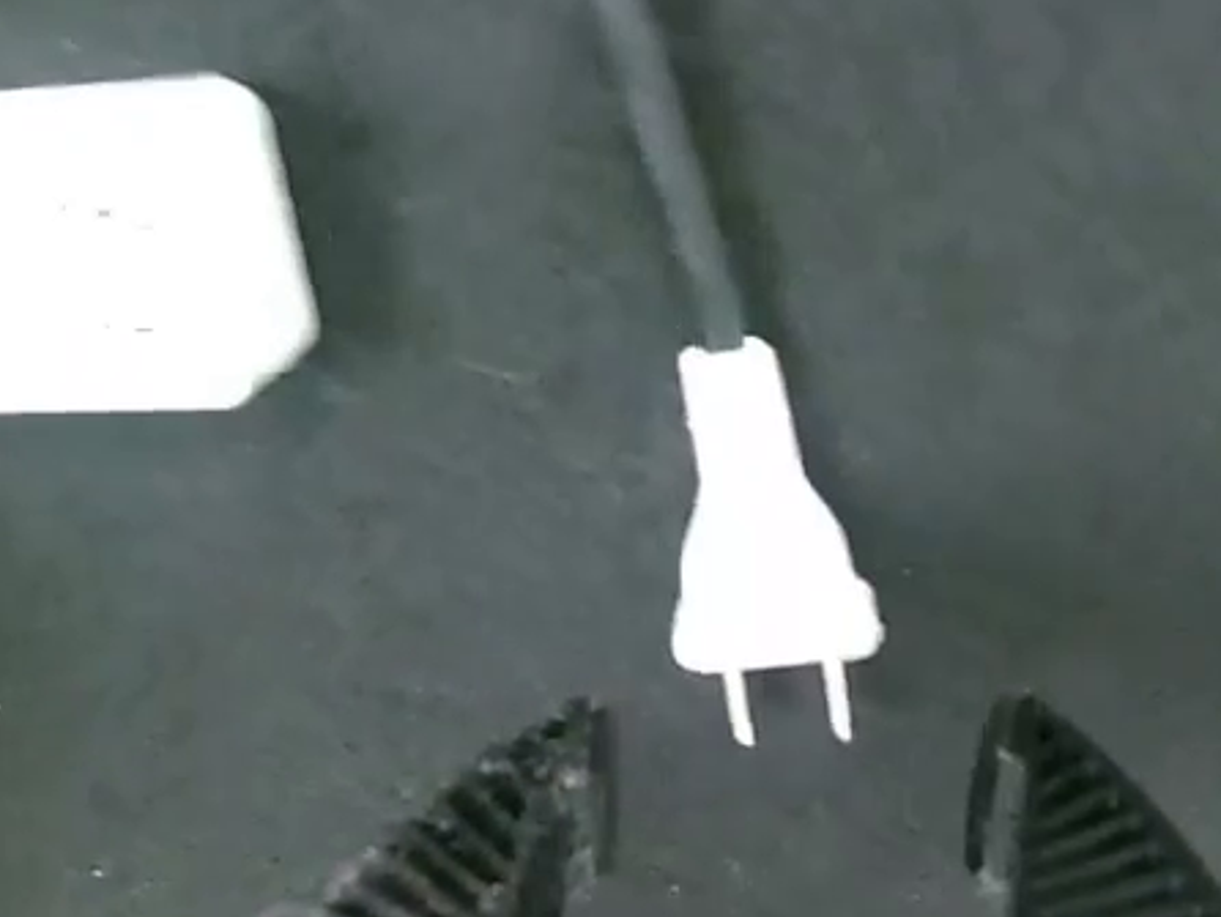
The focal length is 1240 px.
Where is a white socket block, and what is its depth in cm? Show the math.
Pixel: (69, 242)
Endpoints: (83, 86), (83, 411)
Apparent size = 411 - 86 = 325 px
Real size ~ 3.3 cm
Distance = focal length * real size / apparent size = 1240 * 3.3 / 325 = 12.6 cm
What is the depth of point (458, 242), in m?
0.138
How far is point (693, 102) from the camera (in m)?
0.129
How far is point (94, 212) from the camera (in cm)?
12.4
